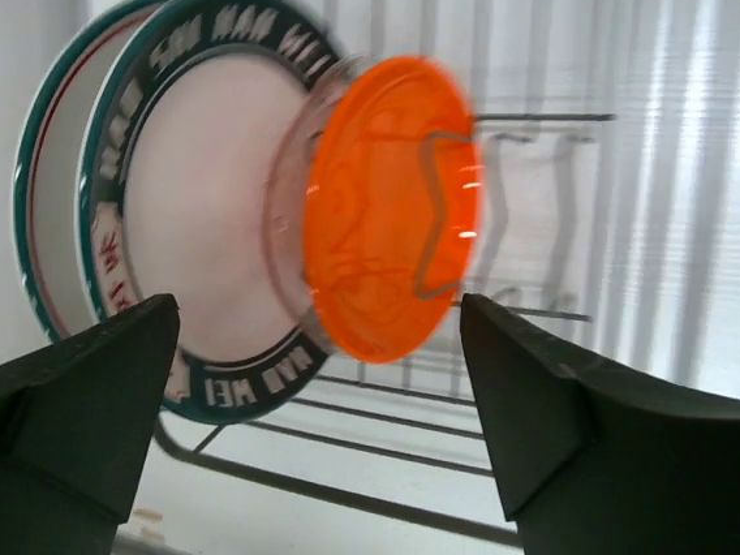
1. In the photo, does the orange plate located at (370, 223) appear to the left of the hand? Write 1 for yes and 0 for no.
0
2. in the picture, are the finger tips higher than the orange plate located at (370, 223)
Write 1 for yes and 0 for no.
0
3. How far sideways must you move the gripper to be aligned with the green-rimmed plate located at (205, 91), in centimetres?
left by 4.8
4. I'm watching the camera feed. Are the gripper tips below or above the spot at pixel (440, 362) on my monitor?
above
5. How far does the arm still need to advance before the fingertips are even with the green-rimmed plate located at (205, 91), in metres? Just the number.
0.105
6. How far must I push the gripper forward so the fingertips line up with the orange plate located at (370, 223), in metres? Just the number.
0.071
